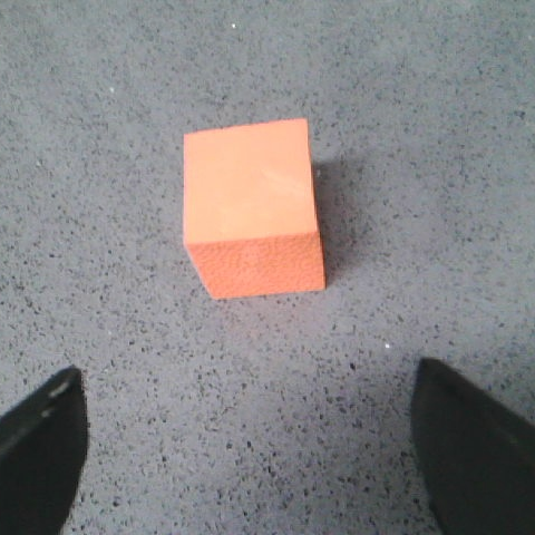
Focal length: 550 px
how far do I still have to push forward to be even with the orange cube
Round it.
Answer: About 12 centimetres.
